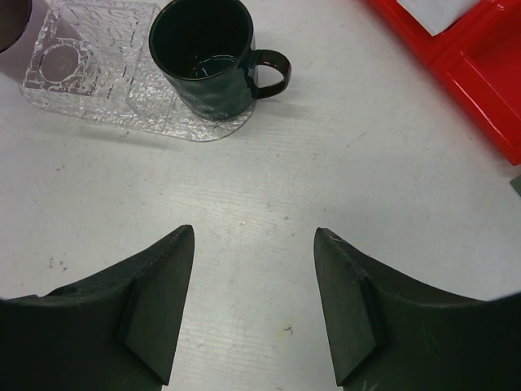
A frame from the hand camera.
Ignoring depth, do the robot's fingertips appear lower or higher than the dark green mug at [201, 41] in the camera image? lower
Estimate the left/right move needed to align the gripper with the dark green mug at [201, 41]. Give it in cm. 5 cm left
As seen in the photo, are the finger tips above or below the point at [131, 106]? below
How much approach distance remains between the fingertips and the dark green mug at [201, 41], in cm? roughly 24 cm
